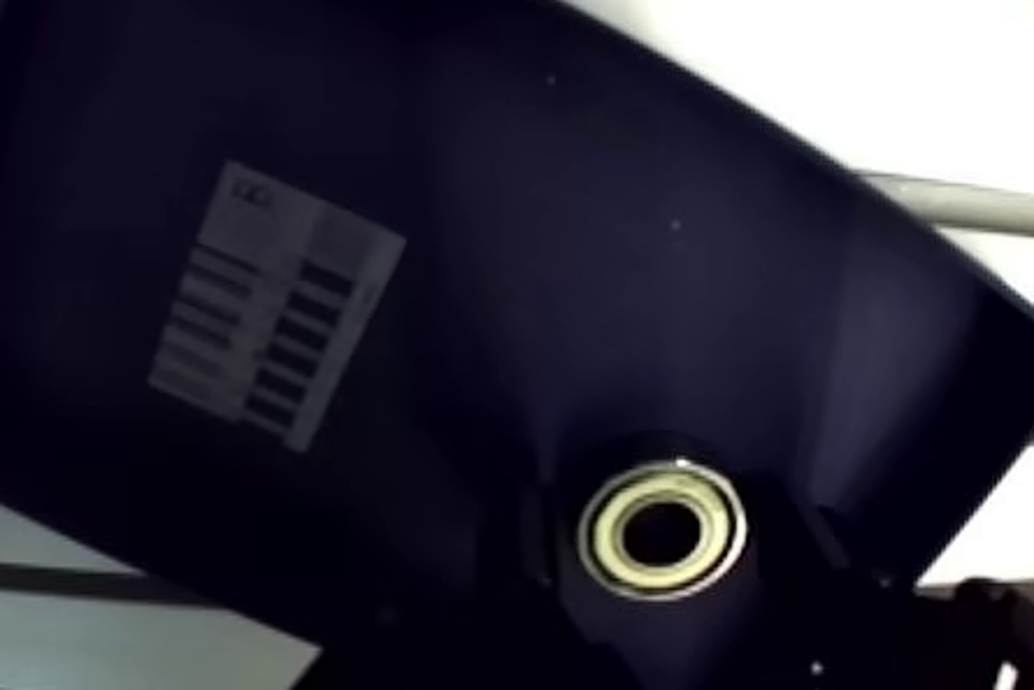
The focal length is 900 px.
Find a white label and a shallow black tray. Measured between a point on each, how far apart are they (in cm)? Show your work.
White label: at (273, 305), depth ≈ 16.2 cm
Shallow black tray: at (59, 191), depth ≈ 15.0 cm
Offset across the image ≈ 4.7 cm
Depth offset = 16.2 − 15.0 = 1.2 cm
Distance = √(offset across the image² + depth offset²) = √(4.7² + 1.2²) = 4.9 cm
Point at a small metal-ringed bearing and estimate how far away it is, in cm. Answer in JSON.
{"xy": [663, 530], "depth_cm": 18.1}
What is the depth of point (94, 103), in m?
0.143
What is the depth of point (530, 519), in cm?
15.9
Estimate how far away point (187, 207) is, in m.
0.153
